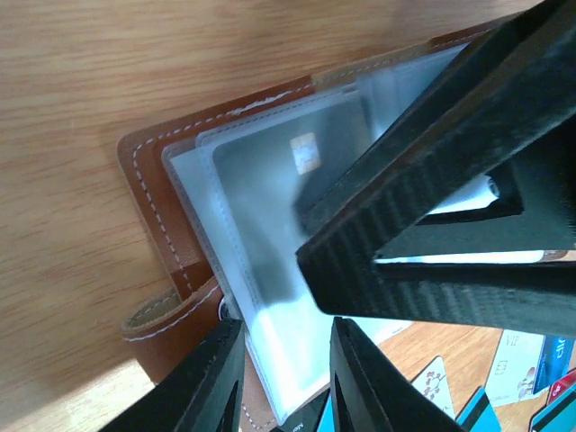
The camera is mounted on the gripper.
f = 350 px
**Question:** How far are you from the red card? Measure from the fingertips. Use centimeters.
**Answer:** 29.3 centimeters

